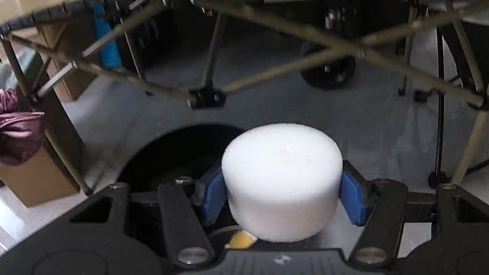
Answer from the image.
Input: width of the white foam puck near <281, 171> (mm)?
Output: about 46 millimeters
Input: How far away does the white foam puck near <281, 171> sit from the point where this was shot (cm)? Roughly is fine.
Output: about 11 centimeters
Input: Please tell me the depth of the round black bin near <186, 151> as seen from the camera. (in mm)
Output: about 435 millimeters
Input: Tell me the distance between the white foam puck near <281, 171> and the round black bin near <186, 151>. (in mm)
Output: about 356 millimeters
